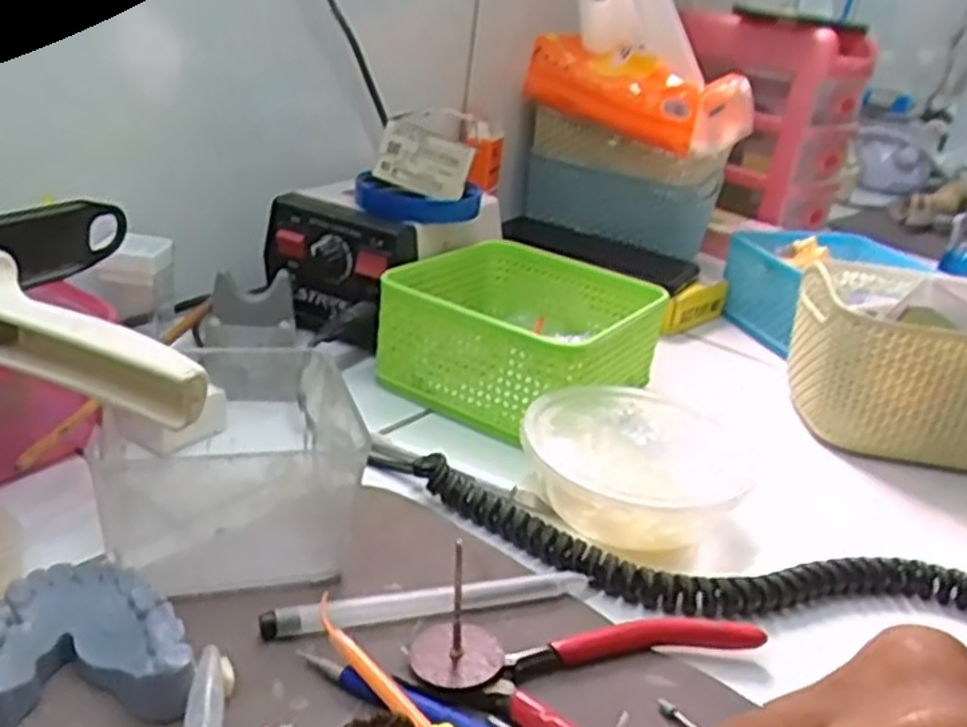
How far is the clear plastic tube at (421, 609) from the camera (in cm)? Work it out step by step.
Edges: (259, 626), (587, 579)
Actual size ≈ 12.4 cm
Size in pixels = √((587 - 259)² + (626 - 579)²) = 331 px
Focal length ≈ 870 px
Depth = focal length · actual size / size in pixels = 870 · 12.4 / 331 = 32.6 cm
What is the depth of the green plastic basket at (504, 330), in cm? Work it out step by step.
Edges: (376, 341), (659, 341)
Actual size ≈ 16.6 cm
Size in pixels = 659 - 376 = 283 px
Depth = focal length · actual size / size in pixels = 870 · 16.6 / 283 = 51.0 cm
